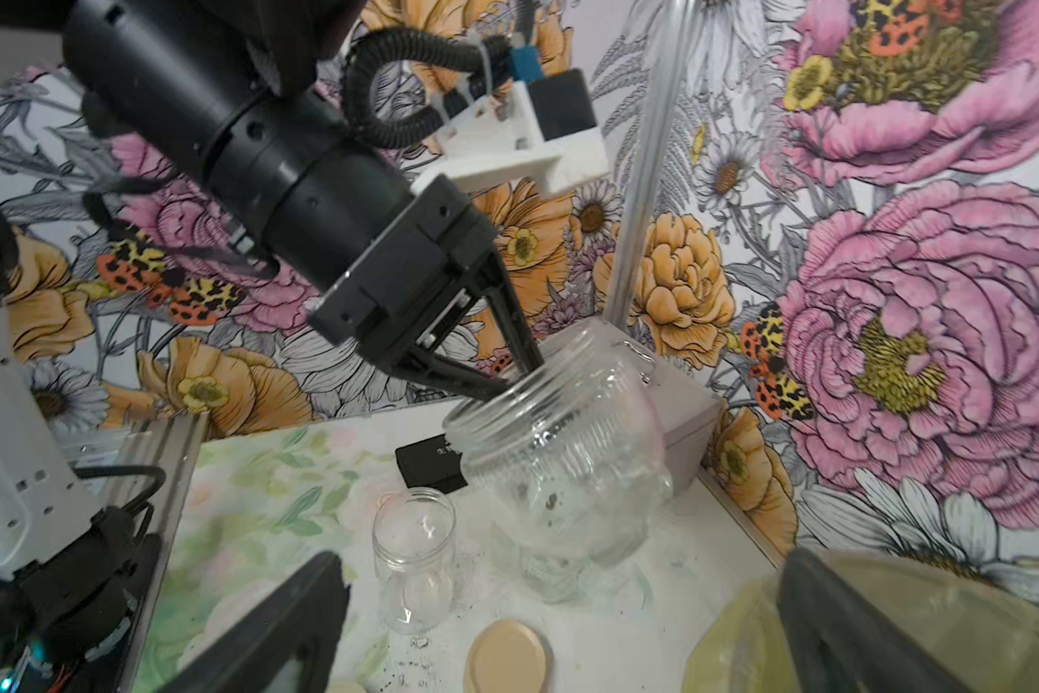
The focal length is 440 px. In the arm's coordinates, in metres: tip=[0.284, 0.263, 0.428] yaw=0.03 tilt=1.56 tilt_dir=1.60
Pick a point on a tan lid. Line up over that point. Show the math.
Tan lid: pixel (505, 667)
Spot straight below the gripper: below the image
Error right in the image: about -0.001 m
Error up in the image: about 0.183 m
Image right, in the arm's axes = (cos(yaw), sin(yaw)) = (cos(0.03), sin(0.03)) = (1.000, 0.030)
Image up, in the arm's axes = (-sin(yaw), cos(yaw)) = (-0.030, 1.000)
Move = error right * image right + error up * image up = -0.001 * (1.000, 0.030) + 0.183 * (-0.030, 1.000) = (-0.006, 0.183) m
Target = tip + move = (0.284, 0.263) + (-0.006, 0.183) = (0.278, 0.446) m
Distance to move = sqrt((-0.006)^2 + 0.183^2) = 0.183 m
Lined up to begin with (within 0.02 m)? 0.183 >= 0.02, so no
